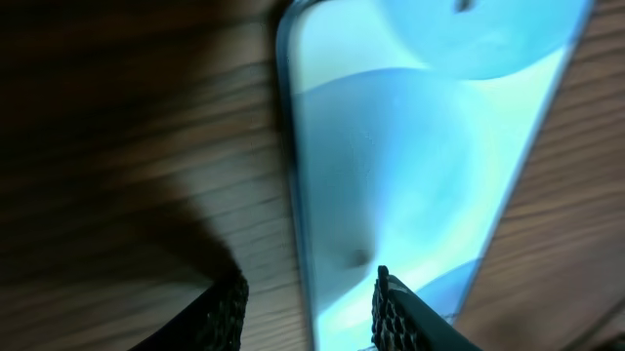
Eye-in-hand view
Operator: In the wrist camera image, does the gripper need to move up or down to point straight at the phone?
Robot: up
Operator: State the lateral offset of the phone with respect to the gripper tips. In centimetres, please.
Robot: right: 2.5 centimeters
